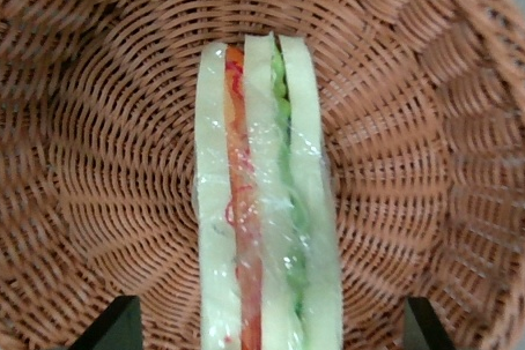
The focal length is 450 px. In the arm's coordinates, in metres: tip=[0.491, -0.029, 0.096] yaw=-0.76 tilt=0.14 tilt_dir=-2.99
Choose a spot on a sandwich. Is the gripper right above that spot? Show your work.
Sandwich: pixel (268, 237)
Spot straight below the gripper: (276, 304)
Error right in the image ≈ -0.001 m
Error up in the image ≈ 0.028 m
Image right, in the arm's axes = (cos(yaw), sin(yaw)) = (cos(-0.76), sin(-0.76)) = (0.725, -0.689)
Image up, in the arm's axes = (-sin(yaw), cos(yaw)) = (0.689, 0.725)
Move = error right * image right + error up * image up = -0.001 * (0.725, -0.689) + 0.028 * (0.689, 0.725) = (0.019, 0.021) m
Goal = tip + move = (0.491, -0.029) + (0.019, 0.021) = (0.510, -0.008) m
Distance to move = sqrt(0.019^2 + 0.021^2) = 0.028 m
Lined up (within 0.02 m)? 0.028 >= 0.02, so no
